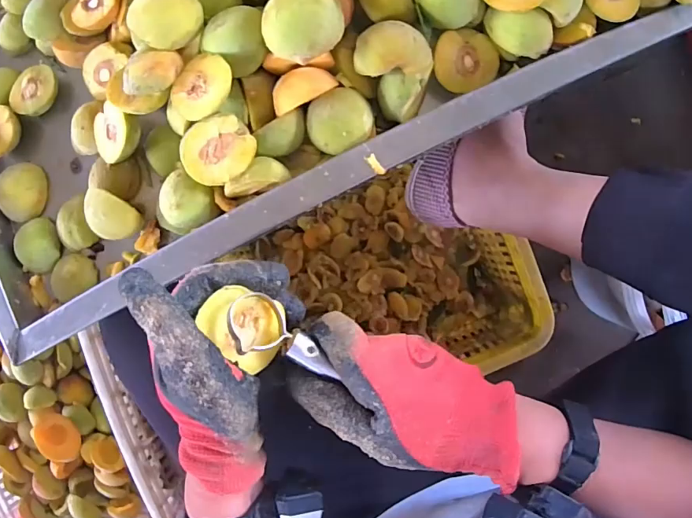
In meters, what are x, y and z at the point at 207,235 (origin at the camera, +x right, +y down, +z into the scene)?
(-0.104, -0.017, 0.354)

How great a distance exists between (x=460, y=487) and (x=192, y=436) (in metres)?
0.21

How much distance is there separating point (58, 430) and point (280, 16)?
586 mm

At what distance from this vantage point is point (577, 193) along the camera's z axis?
370 millimetres

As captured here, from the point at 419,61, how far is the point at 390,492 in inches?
15.81

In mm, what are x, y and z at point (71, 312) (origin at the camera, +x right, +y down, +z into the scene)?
(-231, 47, 361)

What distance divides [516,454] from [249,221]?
0.798 feet

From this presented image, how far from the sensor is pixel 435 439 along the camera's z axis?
0.26 metres

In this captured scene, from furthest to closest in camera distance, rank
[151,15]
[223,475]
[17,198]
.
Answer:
[17,198] > [151,15] > [223,475]

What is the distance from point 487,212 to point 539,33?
0.557 ft

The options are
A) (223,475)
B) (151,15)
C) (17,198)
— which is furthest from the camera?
(17,198)

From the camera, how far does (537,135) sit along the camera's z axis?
810mm

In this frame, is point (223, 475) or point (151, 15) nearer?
point (223, 475)

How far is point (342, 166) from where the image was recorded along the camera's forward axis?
351mm

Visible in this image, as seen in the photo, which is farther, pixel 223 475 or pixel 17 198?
pixel 17 198

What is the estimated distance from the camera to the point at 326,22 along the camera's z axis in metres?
0.31

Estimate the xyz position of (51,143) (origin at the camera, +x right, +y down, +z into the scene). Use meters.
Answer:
(-0.304, -0.121, 0.425)

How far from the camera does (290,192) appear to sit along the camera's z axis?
0.35 m

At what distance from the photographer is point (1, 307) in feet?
1.19

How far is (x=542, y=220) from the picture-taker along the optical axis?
388mm

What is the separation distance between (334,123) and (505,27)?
0.16m

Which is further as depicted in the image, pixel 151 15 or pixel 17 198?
pixel 17 198

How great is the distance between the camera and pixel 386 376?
0.26 m
